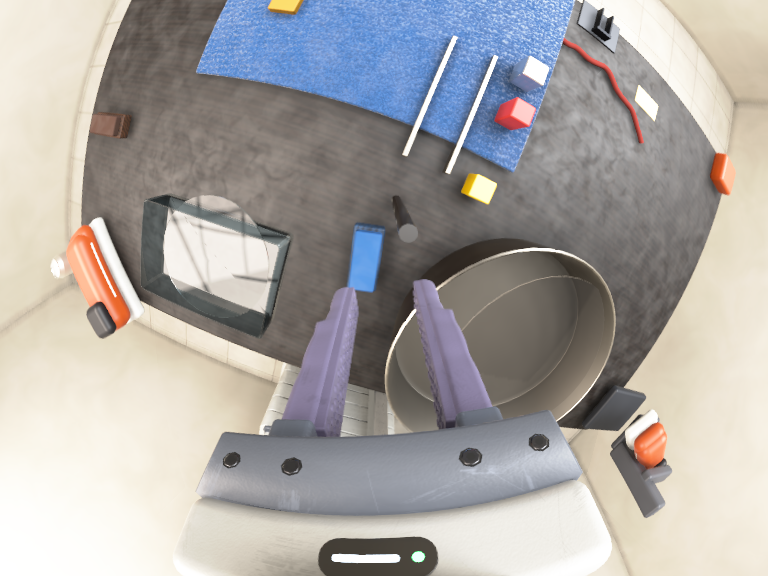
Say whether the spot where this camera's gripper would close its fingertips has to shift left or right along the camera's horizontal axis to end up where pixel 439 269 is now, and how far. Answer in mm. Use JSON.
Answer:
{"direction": "right", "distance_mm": 85}

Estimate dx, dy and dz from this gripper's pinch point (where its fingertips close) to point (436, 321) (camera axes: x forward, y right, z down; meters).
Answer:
(-0.049, 0.021, 0.009)

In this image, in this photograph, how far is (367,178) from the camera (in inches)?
17.45

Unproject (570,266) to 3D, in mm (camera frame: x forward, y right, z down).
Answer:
(459, 338, -39)

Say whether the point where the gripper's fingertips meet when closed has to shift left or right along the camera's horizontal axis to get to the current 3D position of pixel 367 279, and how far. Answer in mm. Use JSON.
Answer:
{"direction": "left", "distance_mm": 27}

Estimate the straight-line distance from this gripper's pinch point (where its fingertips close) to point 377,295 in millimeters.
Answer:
357

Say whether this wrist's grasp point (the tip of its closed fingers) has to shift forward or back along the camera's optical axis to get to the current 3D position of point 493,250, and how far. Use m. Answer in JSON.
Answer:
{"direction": "forward", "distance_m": 0.226}

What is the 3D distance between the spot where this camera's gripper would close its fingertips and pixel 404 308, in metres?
0.303

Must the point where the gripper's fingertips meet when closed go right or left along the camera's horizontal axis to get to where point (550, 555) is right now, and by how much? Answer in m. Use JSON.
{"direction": "right", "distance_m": 0.025}

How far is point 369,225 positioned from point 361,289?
0.103 m

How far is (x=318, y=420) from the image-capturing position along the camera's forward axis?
7.7 cm

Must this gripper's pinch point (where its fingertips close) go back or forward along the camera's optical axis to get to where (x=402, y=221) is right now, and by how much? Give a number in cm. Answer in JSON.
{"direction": "forward", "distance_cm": 8.2}

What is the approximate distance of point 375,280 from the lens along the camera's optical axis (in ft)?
1.593

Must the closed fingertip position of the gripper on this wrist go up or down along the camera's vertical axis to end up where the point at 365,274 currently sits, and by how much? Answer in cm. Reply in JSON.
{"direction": "up", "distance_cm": 2.6}

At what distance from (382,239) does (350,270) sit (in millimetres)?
70

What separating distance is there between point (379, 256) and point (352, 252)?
0.045 metres

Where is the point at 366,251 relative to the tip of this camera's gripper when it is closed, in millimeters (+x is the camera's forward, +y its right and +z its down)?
(280, -28, -61)

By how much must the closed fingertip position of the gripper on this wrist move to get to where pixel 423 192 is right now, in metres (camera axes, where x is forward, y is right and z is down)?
(0.284, 0.063, -0.158)

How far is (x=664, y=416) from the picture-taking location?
1.193 metres

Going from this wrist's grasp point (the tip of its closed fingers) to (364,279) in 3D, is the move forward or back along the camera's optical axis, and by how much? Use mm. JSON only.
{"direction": "forward", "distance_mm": 298}
